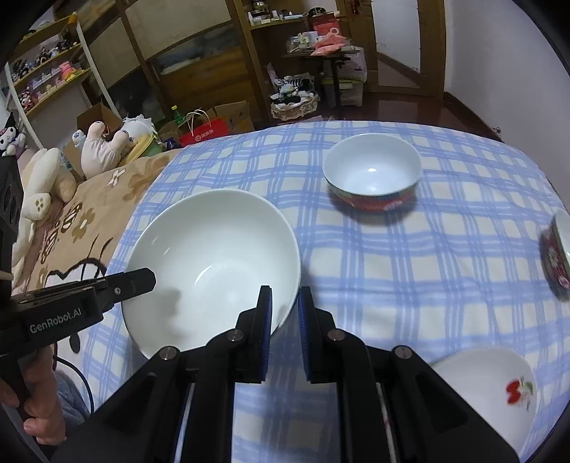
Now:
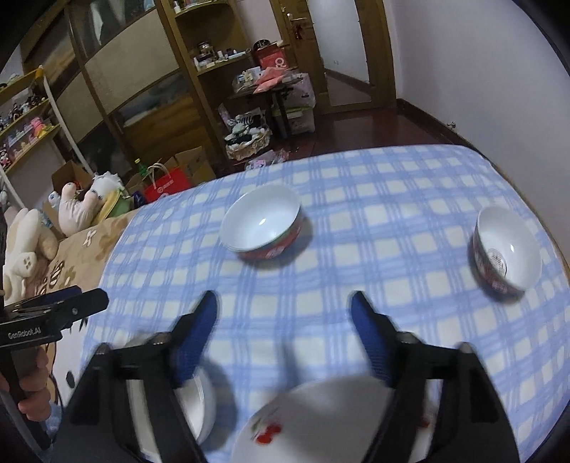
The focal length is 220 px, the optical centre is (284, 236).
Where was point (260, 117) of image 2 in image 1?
[309, 82]
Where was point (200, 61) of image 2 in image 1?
[254, 16]
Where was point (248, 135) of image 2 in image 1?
[297, 97]
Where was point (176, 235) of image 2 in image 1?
[240, 175]
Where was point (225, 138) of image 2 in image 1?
[271, 96]
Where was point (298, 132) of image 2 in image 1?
[344, 104]
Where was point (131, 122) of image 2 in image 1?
[170, 70]
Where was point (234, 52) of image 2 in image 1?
[290, 14]
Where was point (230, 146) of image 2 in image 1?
[276, 105]
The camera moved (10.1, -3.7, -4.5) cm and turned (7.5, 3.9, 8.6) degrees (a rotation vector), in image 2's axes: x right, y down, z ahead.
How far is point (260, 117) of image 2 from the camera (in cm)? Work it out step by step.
Match in image 1: (309, 82)
Lens distortion: too large to triangulate
Depth by eye ≈ 128.0 cm
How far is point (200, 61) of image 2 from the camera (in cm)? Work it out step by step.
Match in image 1: (254, 16)
Lens distortion: too large to triangulate
Depth by eye ≈ 91.0 cm
